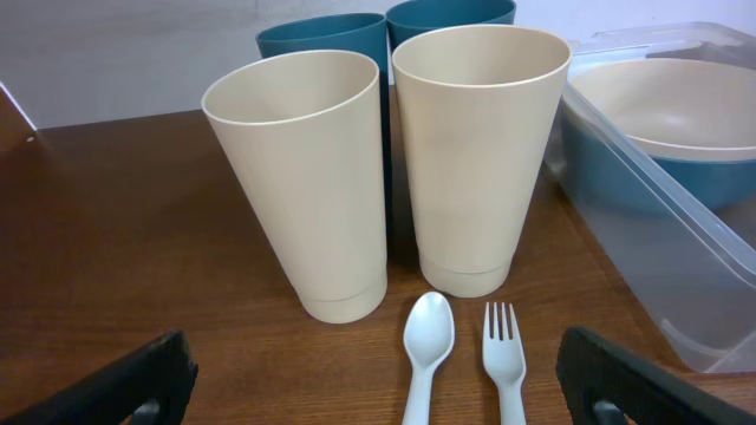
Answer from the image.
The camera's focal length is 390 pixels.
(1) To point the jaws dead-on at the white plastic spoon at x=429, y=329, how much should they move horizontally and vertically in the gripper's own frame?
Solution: 3.4cm to the right, then 11.1cm down.
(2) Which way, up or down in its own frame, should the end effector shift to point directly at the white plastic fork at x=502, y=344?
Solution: Down.
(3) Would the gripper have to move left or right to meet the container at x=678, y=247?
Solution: Right.
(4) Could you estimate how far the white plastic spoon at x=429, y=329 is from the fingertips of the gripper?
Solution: About 17.1cm.
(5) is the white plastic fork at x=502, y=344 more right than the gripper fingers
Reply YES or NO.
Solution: YES.
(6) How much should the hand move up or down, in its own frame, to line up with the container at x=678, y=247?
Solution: 3.6cm down.
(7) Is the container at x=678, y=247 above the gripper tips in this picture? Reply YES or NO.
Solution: YES.
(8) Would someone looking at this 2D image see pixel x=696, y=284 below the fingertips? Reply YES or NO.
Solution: NO.
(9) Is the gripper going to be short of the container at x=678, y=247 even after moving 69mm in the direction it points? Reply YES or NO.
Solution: YES.
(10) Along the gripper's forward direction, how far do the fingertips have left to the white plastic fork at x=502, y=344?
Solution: About 11.4cm.
